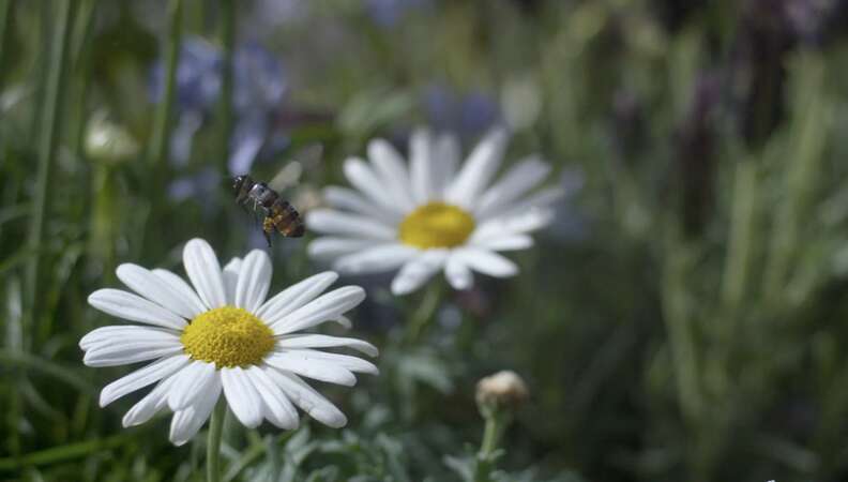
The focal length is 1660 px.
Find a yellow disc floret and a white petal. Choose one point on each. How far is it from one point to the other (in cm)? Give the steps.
Yellow disc floret: pixel (227, 337), depth: about 24.9 cm
White petal: pixel (326, 343), depth: about 25.0 cm
Gap across the image: about 1.5 cm
Depth gap = 25.0 - 24.9 = 0.1 cm
Total distance = sqrt(gap across the image^2 + depth gap^2) = sqrt(1.5^2 + 0.1^2) = 1.5 cm
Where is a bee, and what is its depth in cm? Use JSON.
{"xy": [269, 208], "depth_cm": 27.6}
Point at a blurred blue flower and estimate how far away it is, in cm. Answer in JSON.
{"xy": [207, 93], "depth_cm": 38.3}
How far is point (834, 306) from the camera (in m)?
0.418
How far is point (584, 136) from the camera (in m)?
0.485
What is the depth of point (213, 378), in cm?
24.2
